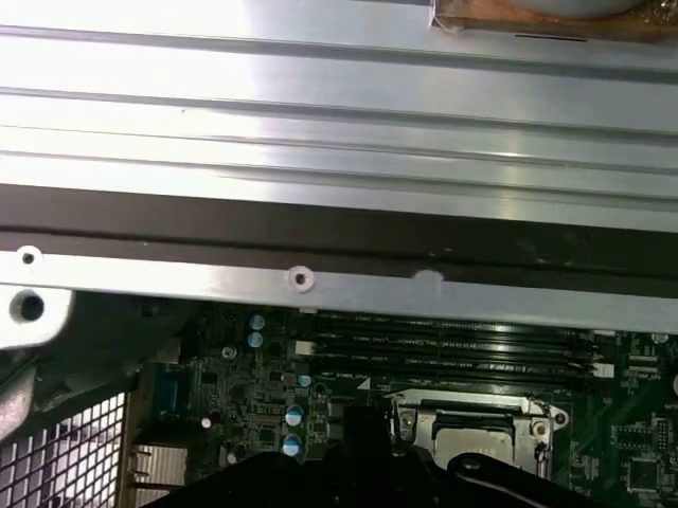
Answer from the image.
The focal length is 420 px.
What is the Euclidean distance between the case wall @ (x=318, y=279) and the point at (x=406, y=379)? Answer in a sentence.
The distance from the case wall @ (x=318, y=279) to the point at (x=406, y=379) is 16.2 cm.
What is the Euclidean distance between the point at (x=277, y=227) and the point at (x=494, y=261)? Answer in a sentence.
The distance from the point at (x=277, y=227) to the point at (x=494, y=261) is 4.0 cm.
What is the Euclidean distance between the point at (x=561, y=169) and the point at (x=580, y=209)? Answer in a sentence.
The distance from the point at (x=561, y=169) to the point at (x=580, y=209) is 2.7 cm.
